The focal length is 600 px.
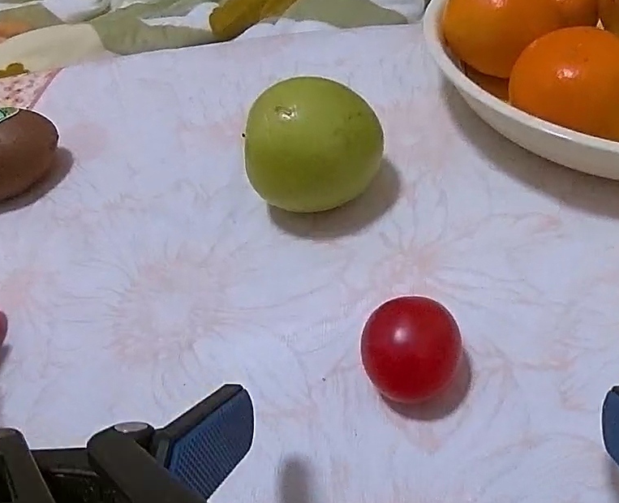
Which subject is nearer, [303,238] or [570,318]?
[570,318]

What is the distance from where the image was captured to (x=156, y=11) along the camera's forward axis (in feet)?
2.657

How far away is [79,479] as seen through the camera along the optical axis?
8.8cm

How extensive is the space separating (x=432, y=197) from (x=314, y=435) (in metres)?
0.109

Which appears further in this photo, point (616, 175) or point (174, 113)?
point (174, 113)

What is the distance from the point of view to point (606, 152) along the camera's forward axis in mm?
195

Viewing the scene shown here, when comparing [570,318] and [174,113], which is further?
[174,113]

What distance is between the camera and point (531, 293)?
20.3 centimetres

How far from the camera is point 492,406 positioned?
0.588 ft

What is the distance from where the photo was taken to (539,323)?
195 mm

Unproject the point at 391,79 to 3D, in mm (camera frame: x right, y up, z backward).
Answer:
(40, 89, -301)

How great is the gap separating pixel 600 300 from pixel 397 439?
0.087 m

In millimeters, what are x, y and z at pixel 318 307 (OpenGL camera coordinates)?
(3, -20, -218)

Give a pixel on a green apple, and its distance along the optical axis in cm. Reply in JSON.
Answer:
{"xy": [312, 144], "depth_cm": 21.9}

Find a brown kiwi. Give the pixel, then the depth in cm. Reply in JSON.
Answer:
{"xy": [5, 152], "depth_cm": 27.9}

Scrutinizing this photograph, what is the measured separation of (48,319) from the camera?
0.786 ft

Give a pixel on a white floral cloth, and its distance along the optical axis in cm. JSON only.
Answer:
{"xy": [578, 278], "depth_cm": 20.2}

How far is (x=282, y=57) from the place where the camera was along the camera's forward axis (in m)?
0.335

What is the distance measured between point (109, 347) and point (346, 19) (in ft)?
1.718

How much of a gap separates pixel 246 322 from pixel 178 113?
0.146 metres
